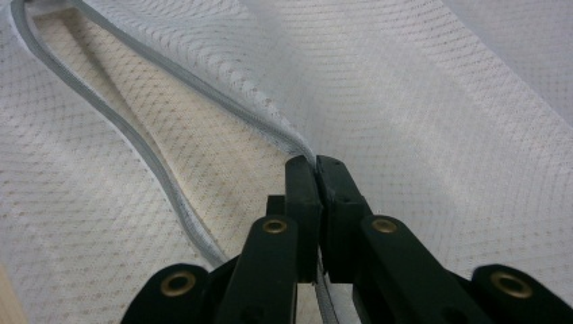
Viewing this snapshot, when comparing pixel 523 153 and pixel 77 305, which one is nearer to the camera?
pixel 77 305

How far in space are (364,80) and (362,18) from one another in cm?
4.9

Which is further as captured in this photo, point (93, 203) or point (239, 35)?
point (239, 35)

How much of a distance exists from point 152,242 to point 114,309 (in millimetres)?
36

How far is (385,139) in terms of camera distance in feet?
0.602

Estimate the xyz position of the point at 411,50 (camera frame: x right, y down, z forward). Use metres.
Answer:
(0.087, -0.077, 0.203)

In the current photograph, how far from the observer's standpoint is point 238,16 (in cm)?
19.6

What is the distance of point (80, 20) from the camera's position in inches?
7.31

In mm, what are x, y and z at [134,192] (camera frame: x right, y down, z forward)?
(-82, 17, 158)

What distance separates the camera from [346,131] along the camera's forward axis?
0.185 m

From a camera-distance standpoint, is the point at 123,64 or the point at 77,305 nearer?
the point at 77,305

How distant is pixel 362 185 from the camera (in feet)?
0.570

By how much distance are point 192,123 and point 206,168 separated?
0.028 metres

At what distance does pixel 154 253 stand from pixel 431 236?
0.148 meters

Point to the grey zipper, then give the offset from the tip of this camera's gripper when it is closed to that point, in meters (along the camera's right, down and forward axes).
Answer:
(129,135), offset (-0.099, -0.022, 0.056)

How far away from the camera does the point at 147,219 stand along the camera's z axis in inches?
5.89

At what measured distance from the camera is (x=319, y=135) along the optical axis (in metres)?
0.182

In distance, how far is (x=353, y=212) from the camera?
0.076m
